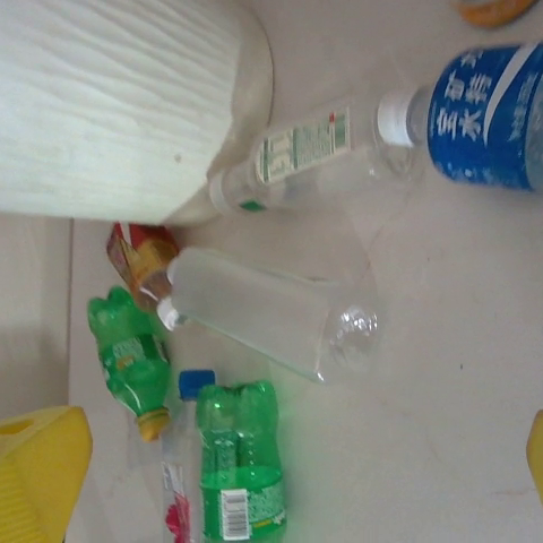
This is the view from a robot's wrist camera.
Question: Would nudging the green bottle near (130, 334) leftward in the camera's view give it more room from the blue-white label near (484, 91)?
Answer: yes

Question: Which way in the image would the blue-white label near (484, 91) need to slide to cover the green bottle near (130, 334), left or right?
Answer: left

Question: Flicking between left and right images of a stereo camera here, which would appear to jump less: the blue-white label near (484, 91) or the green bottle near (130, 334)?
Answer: the green bottle

